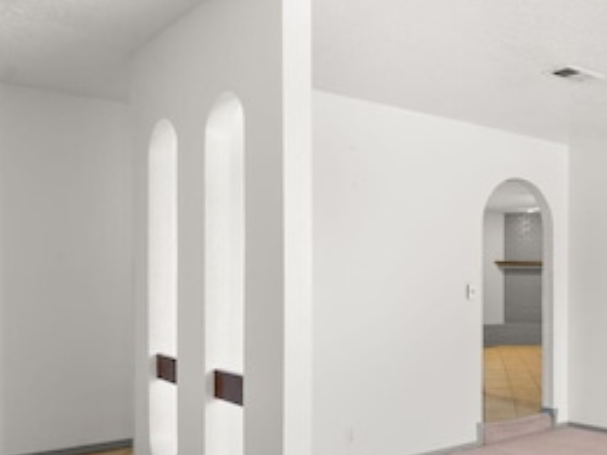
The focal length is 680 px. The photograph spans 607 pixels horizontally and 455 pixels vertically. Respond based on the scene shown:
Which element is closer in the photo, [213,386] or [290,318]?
[290,318]

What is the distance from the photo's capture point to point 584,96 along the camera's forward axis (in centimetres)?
481

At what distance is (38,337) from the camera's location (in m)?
5.76

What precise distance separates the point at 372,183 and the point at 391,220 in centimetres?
33

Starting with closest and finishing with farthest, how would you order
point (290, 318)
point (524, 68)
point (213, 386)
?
point (290, 318) < point (213, 386) < point (524, 68)

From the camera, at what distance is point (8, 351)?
5661mm

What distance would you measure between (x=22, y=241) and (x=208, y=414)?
9.14 feet

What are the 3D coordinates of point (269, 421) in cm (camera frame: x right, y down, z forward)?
(-13, 86, 304)

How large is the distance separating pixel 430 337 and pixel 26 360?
309 centimetres

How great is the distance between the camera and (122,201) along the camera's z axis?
6.14m

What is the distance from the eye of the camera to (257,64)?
10.7 feet

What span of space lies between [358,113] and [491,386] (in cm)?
469

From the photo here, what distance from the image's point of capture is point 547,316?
248 inches

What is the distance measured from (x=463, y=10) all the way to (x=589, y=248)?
11.9 ft

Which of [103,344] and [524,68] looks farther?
[103,344]

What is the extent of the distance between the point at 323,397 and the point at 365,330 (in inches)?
24.0

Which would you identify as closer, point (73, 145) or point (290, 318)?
point (290, 318)

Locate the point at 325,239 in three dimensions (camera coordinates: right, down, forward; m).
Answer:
(0.19, 0.10, 5.03)

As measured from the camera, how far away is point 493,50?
398cm

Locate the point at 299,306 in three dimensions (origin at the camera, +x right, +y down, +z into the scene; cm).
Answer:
(0, 36, 303)

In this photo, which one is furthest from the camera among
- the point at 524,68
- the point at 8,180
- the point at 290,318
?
the point at 8,180

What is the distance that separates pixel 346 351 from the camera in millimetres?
5052

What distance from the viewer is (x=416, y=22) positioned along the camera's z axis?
3.68m
